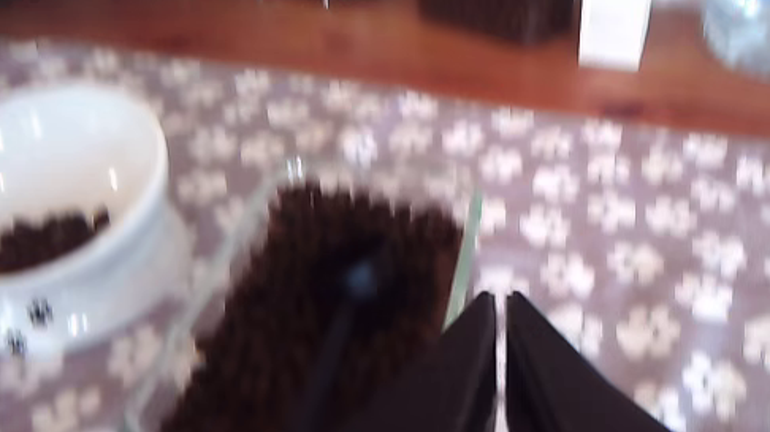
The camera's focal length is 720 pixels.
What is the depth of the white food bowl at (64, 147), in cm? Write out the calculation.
Physical span ≈ 14.5 cm
Opposite edges: (77, 82), (81, 345)
Span in the image = √((81 − 77)² + (345 − 82)²) = 263 px
Distance from the camera = focal length × physical span ÷ span in the image = 720 × 14.5 ÷ 263 = 39.7 cm
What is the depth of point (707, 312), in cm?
38.6
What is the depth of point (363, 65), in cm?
61.9
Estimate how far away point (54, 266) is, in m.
0.337
